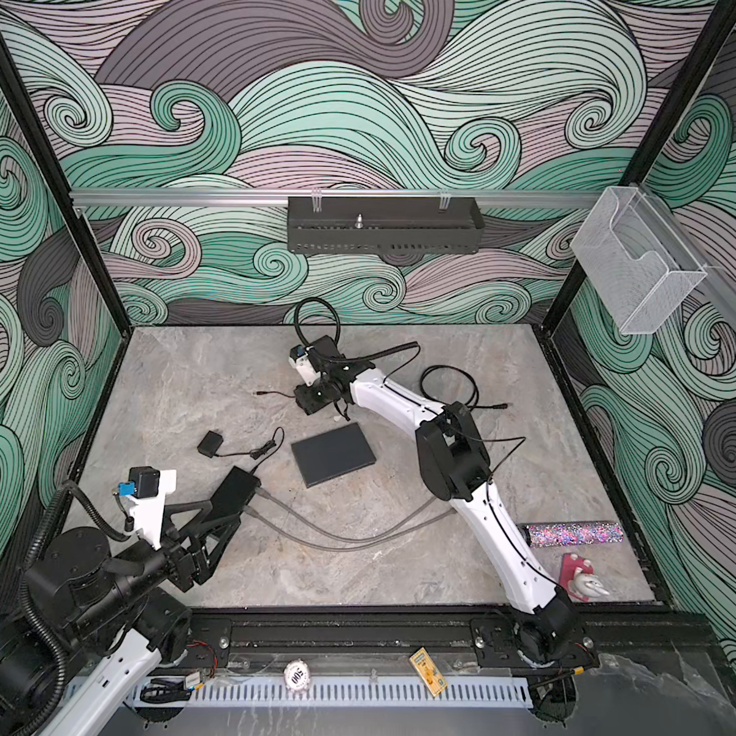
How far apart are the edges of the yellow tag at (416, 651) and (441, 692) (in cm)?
6.6
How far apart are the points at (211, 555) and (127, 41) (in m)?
0.856
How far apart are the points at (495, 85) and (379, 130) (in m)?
0.223
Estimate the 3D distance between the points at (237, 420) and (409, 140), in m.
0.713
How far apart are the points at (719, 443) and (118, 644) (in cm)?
100.8
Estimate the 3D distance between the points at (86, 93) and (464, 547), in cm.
112.5
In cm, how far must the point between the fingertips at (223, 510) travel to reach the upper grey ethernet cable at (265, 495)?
31.8
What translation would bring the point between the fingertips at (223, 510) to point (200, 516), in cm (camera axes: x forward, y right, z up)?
1.2, -3.5, -1.2
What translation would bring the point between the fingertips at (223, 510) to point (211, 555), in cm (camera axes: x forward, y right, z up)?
-5.9, -0.3, -3.7
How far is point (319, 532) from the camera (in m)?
0.876
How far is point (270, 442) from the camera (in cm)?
100.0
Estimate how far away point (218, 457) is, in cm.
97.9
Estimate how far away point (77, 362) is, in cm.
105.3
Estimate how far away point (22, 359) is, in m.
0.859
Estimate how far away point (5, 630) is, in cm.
43.3
